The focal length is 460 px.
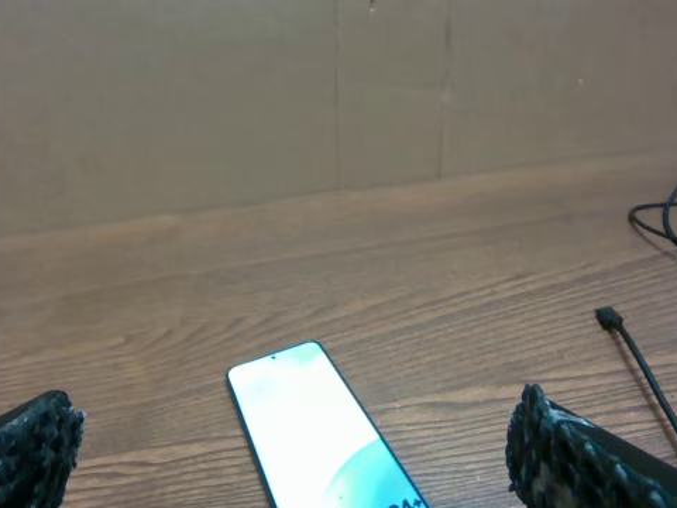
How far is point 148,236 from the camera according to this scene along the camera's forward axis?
544 mm

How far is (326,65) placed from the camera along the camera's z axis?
56.6 cm

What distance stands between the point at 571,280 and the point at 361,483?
0.29 metres

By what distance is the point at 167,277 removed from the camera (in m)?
0.46

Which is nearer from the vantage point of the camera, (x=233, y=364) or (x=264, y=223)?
(x=233, y=364)

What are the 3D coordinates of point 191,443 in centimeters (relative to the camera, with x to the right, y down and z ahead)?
(-9.5, 12.2, 28.7)

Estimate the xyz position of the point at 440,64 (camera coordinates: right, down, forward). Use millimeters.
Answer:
(130, -244, 600)

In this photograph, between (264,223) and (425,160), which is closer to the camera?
(264,223)

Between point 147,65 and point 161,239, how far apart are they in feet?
0.67

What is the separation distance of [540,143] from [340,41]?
331 millimetres

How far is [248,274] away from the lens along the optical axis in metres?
0.46

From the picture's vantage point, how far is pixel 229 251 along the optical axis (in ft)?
1.65

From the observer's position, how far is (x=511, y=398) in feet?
1.04

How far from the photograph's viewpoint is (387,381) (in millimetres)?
331

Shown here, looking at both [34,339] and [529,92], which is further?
[529,92]

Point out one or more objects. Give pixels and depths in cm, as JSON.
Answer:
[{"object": "phone", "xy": [320, 439], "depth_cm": 27.9}, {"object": "brown cardboard wall", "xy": [270, 100], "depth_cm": 56.7}]

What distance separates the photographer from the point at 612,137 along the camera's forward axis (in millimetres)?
711

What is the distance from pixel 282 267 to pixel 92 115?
0.991 feet
